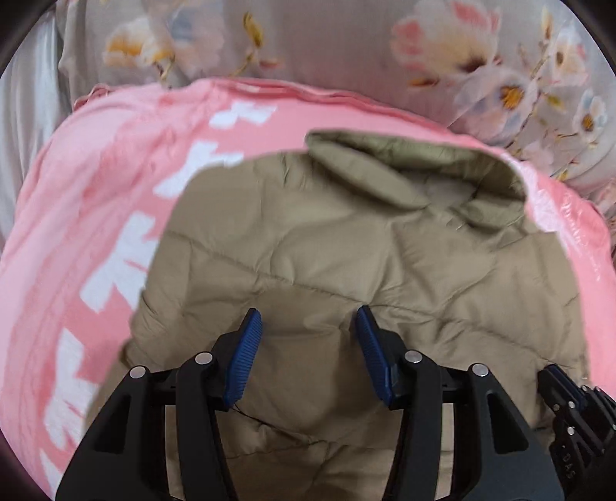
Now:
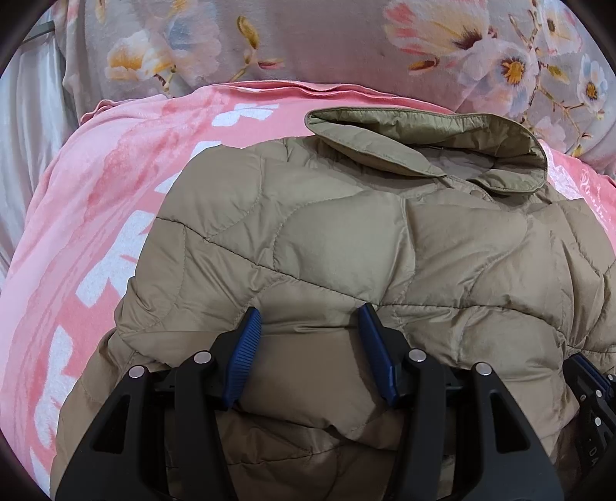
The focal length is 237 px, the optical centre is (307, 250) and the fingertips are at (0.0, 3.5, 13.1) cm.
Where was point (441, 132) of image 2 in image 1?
[430, 161]
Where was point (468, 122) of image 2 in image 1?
[457, 154]
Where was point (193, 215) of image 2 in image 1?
[198, 230]
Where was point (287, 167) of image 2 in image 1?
[284, 189]
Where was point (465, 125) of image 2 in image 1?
[453, 157]
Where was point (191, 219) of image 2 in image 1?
[196, 233]
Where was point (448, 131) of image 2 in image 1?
[437, 161]
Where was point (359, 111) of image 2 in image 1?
[357, 137]
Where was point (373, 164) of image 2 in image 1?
[365, 191]
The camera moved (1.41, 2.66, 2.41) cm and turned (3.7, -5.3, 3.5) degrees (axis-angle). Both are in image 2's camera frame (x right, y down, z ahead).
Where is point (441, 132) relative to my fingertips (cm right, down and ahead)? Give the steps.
In image 1: (430, 161)
Lens distortion: too large to triangulate
Estimated depth: about 18.8 cm
Right of the camera: about 13.4 cm
Down from the camera: about -11.8 cm
Offset = (right, down, depth) - fingertips = (13.4, -11.8, 18.8) - (0.0, 3.5, 13.1) = (13.4, -15.3, 5.7) cm
Between the fingers? no
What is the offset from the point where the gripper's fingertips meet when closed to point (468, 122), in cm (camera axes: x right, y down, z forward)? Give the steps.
In image 1: (457, 154)
Lens distortion: too large to triangulate
Estimated depth: about 17.3 cm
Right of the camera: about 16.3 cm
Down from the camera: about -13.0 cm
Offset = (right, down, depth) - fingertips = (16.3, -13.0, 17.3) - (0.0, 3.5, 13.1) = (16.3, -16.5, 4.2) cm
Between the fingers? no
